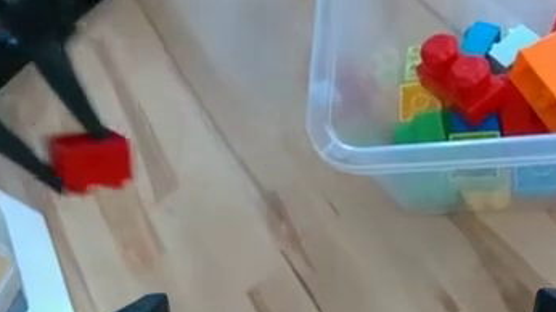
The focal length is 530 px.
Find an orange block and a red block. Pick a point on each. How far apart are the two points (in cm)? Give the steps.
Orange block: pixel (555, 73), depth ≈ 33.3 cm
Red block: pixel (90, 161), depth ≈ 24.3 cm
Offset in the image plane ≈ 26.7 cm
Depth offset = 33.3 − 24.3 = 9.0 cm
Straight-line distance = √(offset in the image plane² + depth offset²) = √(26.7² + 9.0²) = 28.2 cm
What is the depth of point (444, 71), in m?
0.363
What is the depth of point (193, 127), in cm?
50.0
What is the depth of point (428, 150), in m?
0.252
